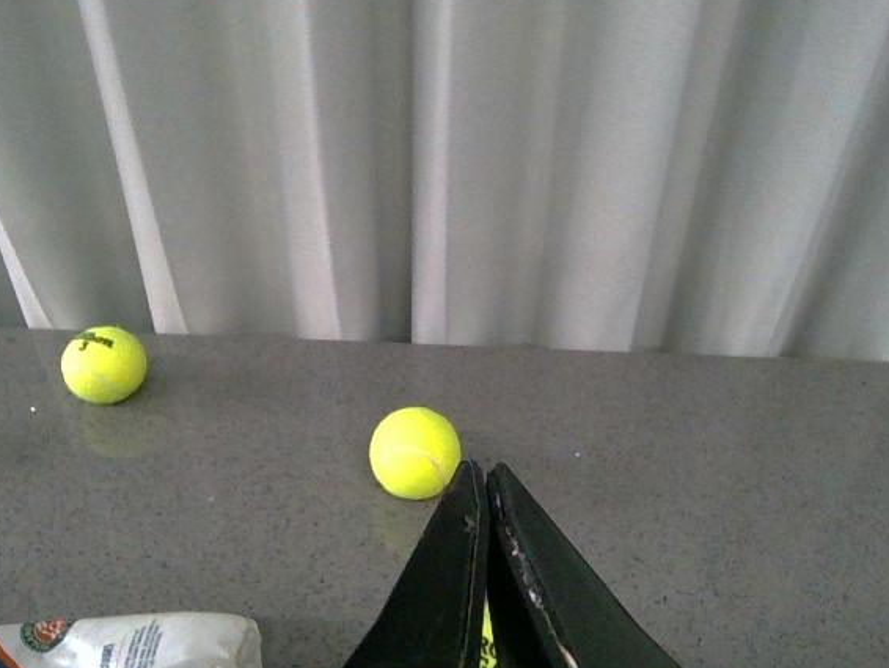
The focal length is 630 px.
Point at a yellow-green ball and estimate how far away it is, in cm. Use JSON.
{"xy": [417, 451], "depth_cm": 43.7}
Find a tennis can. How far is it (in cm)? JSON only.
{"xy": [106, 659], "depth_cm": 29.4}
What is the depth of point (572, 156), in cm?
56.8
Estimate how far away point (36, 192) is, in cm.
59.9
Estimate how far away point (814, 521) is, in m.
0.458
